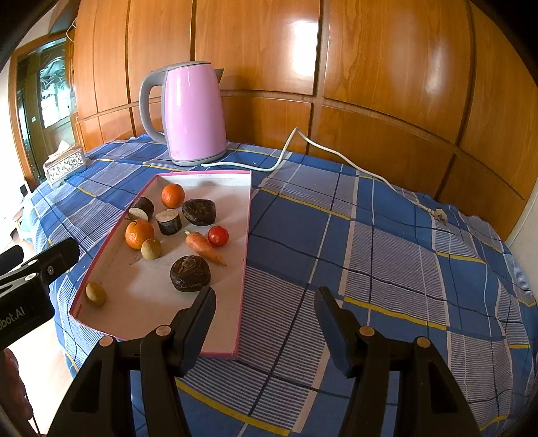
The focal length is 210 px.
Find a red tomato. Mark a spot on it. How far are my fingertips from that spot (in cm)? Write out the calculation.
Where the fingertips would meet: at (266, 292), depth ≈ 12.9 cm
Red tomato: at (217, 235), depth ≈ 23.6 cm
Forward = object depth − fingertip depth = 23.6 − 12.9 = 10.7 cm
Right of the fingertips ≈ -5.5 cm
Down from the fingertips ≈ -3.5 cm
Straight-line distance = √(forward² + right² + down²) = √(10.7² + (-5.5)² + (-3.5)²) = 12.5 cm
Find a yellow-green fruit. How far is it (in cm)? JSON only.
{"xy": [150, 249], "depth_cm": 21.6}
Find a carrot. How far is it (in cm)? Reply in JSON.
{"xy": [197, 241], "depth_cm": 22.9}
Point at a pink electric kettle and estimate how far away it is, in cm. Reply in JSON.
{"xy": [191, 104], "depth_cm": 34.0}
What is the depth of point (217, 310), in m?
0.187
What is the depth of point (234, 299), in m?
0.197
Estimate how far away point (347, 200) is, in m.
0.354
